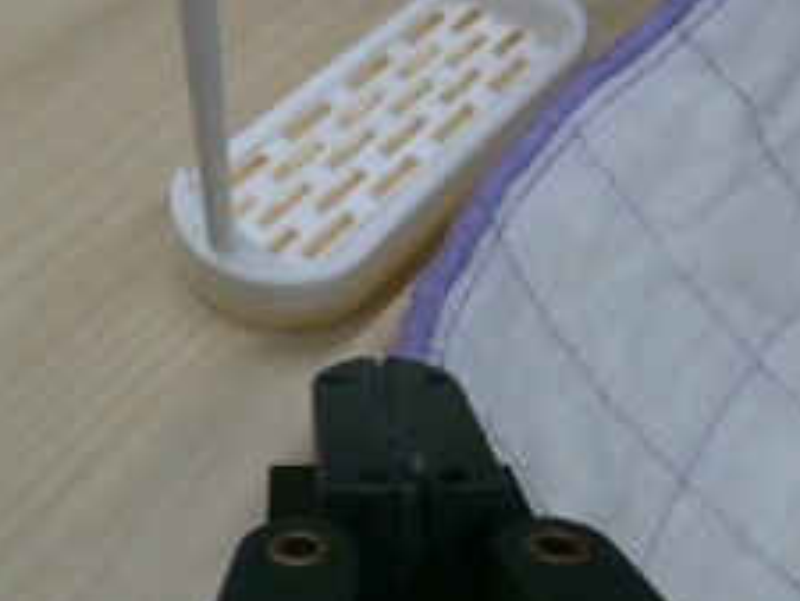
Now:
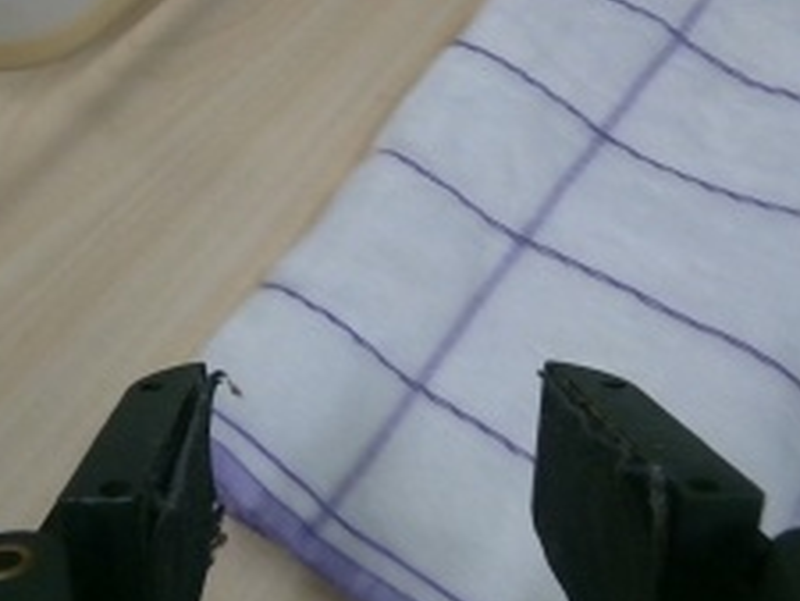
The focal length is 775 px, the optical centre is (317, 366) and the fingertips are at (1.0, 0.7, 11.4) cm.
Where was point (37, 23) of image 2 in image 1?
[321, 302]
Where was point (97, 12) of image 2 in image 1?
[365, 288]
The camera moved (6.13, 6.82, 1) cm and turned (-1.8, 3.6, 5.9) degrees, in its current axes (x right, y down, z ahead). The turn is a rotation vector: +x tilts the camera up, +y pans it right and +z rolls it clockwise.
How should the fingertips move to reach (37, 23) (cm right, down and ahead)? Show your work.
Same point in image 1: (321, 302)
Lens distortion: small
Corrected for the turn = (321, 302) rotated by (1.8, -3.6, -5.9) degrees = (264, 280)
Parallax in y = 280 - 23 = 257 px
Pixels from centre = 280 - 366 = -86 px
Depth = (focal length * move down - pixels from centre * move ahead) / parallax = (775 * 6.82 - (-86) * 1) / 257 = (5285.5 - (-86)) / 257 = 5371.5 / 257 = 20.9 cm
Right of the camera ≈ -7.6 cm
Down from the camera ≈ -9.4 cm
From the fingertips = (right, down, depth) - fingertips = (-7.6, -9.4, 20.9) - (1.0, 0.7, 11.4) = (-8.6, -10.1, 9.5) cm
Would closing now pinch that exact spot? no
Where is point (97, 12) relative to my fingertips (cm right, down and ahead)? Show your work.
Same point in image 1: (365, 288)
Lens distortion: small
Corrected for the turn = (365, 288) rotated by (1.8, -3.6, -5.9) degrees = (307, 261)
Parallax in y = 261 - 12 = 249 px
Pixels from centre = 261 - 366 = -105 px
Depth = (focal length * move down - pixels from centre * move ahead) / parallax = (775 * 6.82 - (-105) * 1) / 249 = (5285.5 - (-105)) / 249 = 5390.5 / 249 = 21.6 cm
Right of the camera = (x - centre x) * depth / focal length = (97 - 317) * 21.6 / 775 = -6.1 cm
Down from the camera = (y - centre y) * depth / focal length = (12 - 366) * 21.6 / 775 = -9.9 cm
From the fingertips = (right, down, depth) - fingertips = (-6.1, -9.9, 21.6) - (1.0, 0.7, 11.4) = (-7.1, -10.6, 10.2) cm
Would closing now pinch that exact spot? no
